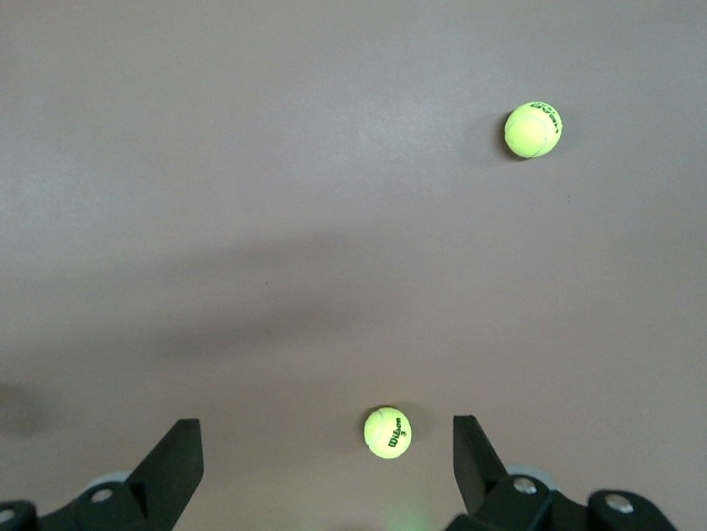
Could you estimate how far pixel (654, 406) is from the camera?
About 653 millimetres.
Pixel (550, 513) from pixel (292, 19), distance?
About 576 millimetres.
what is distance between pixel (654, 406) and pixel (613, 247)
About 267 millimetres.
Determine whether pixel (658, 466) or pixel (292, 19) is closer to the camera.
Pixel (292, 19).
Checking: how far is pixel (392, 399) from my camera right now?
About 639 millimetres.
